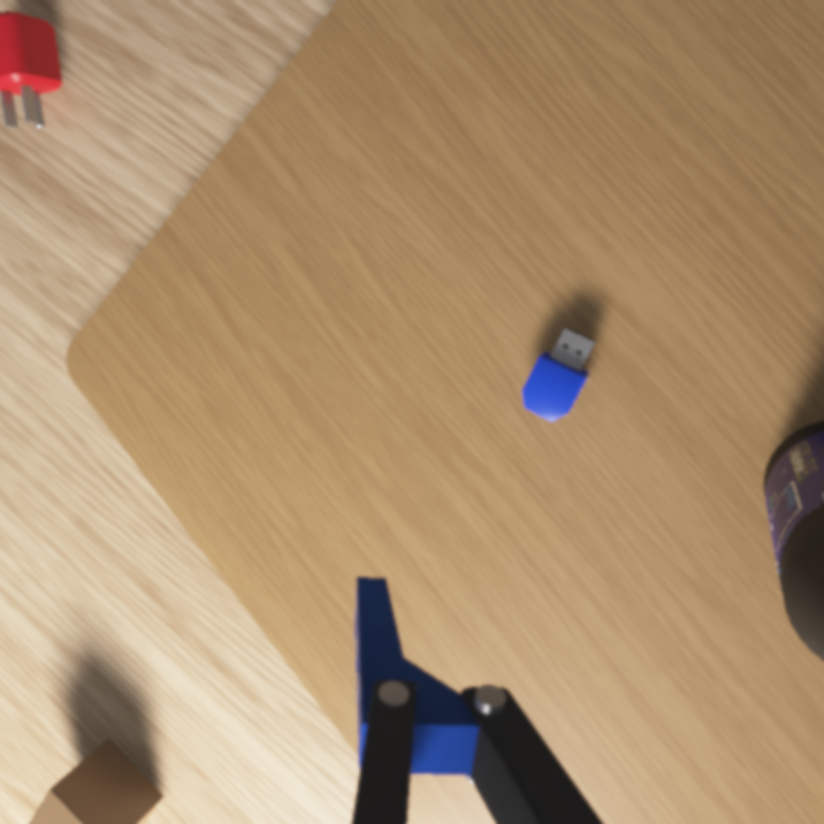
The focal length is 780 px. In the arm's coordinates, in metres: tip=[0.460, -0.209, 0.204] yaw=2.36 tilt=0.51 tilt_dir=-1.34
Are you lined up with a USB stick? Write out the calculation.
USB stick: pixel (557, 375)
Where the gripper would land: (451, 400)
Gap right in the image: about 0.042 m
Gap up in the image: about 0.017 m
Image right, in the arm's axes = (cos(yaw), sin(yaw)) = (cos(2.36), sin(2.36)) = (-0.710, 0.704)
Image up, in the arm's axes = (-sin(yaw), cos(yaw)) = (-0.704, -0.710)
Move = gap right * image right + gap up * image up = 0.042 * (-0.710, 0.704) + 0.017 * (-0.704, -0.710) = (-0.042, 0.017) m
Target = tip + move = (0.460, -0.209) + (-0.042, 0.017) = (0.418, -0.192) m
Distance to move = sqrt((-0.042)^2 + 0.017^2) = 0.045 m
Lined up (within 0.02 m)? 0.045 >= 0.02, so no
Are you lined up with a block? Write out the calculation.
Block: pixel (94, 805)
Where the gripper would land: (451, 400)
Gap right in the image: about -0.173 m
Gap up in the image: about -0.240 m
Image right, in the arm's axes = (cos(yaw), sin(yaw)) = (cos(2.36), sin(2.36)) = (-0.710, 0.704)
Image up, in the arm's axes = (-sin(yaw), cos(yaw)) = (-0.704, -0.710)
Move = gap right * image right + gap up * image up = -0.173 * (-0.710, 0.704) + (-0.240) * (-0.704, -0.710) = (0.292, 0.049) m
Target = tip + move = (0.460, -0.209) + (0.292, 0.049) = (0.752, -0.160) m
Distance to move = sqrt(0.292^2 + 0.049^2) = 0.296 m
Lined up (within 0.02 m)? 0.296 >= 0.02, so no
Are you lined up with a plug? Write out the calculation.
Plug: pixel (18, 62)
Where the gripper would land: (451, 400)
Gap right in the image: about -0.195 m
Gap up in the image: about 0.132 m
Image right, in the arm's axes = (cos(yaw), sin(yaw)) = (cos(2.36), sin(2.36)) = (-0.710, 0.704)
Image up, in the arm's axes = (-sin(yaw), cos(yaw)) = (-0.704, -0.710)
Move = gap right * image right + gap up * image up = -0.195 * (-0.710, 0.704) + 0.132 * (-0.704, -0.710) = (0.046, -0.231) m
Target = tip + move = (0.460, -0.209) + (0.046, -0.231) = (0.506, -0.440) m
Distance to move = sqrt(0.046^2 + (-0.231)^2) = 0.236 m
Lined up (within 0.02 m)? 0.236 >= 0.02, so no
